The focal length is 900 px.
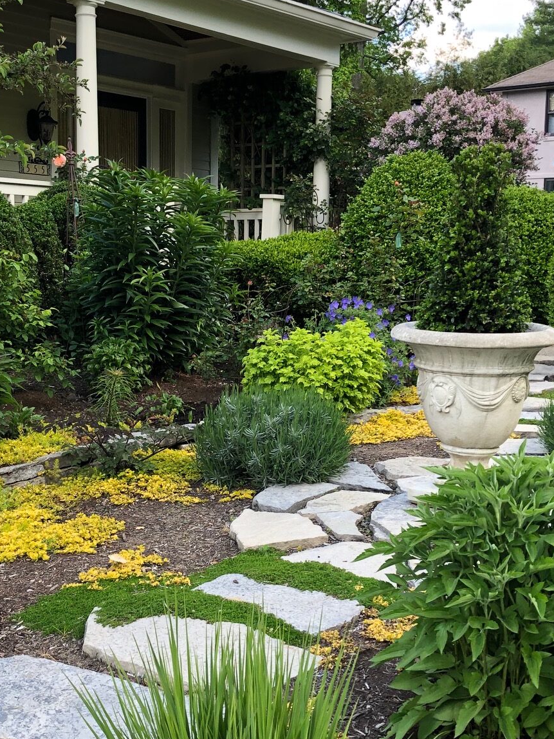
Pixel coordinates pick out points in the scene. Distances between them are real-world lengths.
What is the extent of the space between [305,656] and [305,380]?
4.35 m

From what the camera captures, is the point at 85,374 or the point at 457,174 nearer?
the point at 457,174

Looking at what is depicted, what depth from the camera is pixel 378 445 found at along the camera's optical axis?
5.92 meters

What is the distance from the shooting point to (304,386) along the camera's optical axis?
5.98 metres

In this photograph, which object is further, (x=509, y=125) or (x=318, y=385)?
(x=509, y=125)

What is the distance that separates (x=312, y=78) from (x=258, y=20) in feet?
7.56

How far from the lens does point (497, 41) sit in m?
51.0

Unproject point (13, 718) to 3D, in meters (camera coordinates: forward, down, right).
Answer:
(2.39, 0.96, -0.73)

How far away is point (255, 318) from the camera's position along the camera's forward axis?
7658 mm

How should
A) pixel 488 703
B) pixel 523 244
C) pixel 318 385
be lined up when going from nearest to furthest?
1. pixel 488 703
2. pixel 318 385
3. pixel 523 244

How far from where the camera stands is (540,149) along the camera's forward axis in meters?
27.3

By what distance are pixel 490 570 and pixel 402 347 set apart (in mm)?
5533

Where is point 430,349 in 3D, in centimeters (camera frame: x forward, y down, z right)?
(397, -9, 66)

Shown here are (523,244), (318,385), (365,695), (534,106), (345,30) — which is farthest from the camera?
(534,106)

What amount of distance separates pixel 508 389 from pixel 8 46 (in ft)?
29.5

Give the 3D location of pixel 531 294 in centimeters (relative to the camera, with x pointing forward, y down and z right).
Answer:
(977, -79, 269)

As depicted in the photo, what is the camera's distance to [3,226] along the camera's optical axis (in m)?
6.39

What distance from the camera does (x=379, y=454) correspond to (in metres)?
5.65

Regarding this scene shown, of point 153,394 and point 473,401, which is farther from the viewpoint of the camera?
point 153,394

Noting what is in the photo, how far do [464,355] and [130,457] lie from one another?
7.14 feet

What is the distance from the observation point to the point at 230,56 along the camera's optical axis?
13.0 metres

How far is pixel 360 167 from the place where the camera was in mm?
13068

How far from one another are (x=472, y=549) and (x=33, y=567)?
2.24m
